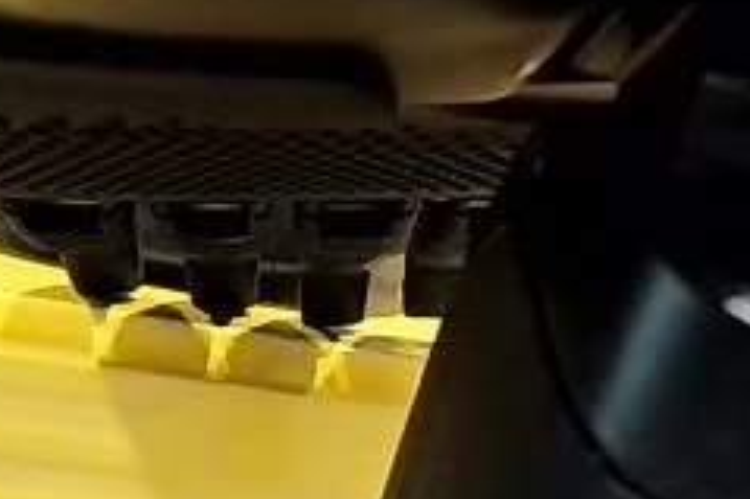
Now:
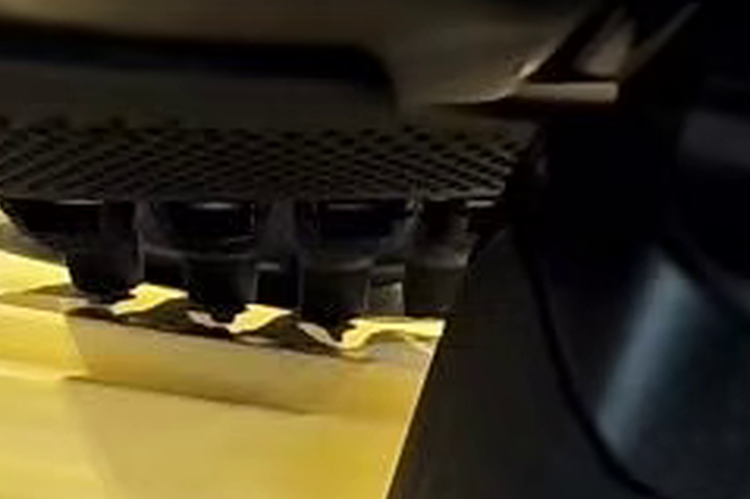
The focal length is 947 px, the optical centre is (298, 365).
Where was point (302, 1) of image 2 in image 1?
on the gripper
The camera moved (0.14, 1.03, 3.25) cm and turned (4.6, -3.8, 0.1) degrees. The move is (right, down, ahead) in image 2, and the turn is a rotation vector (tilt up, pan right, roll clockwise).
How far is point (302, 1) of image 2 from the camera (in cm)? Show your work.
In image 1: it moves with the camera, so can't triangulate
Depth by eye ≈ 5.7 cm
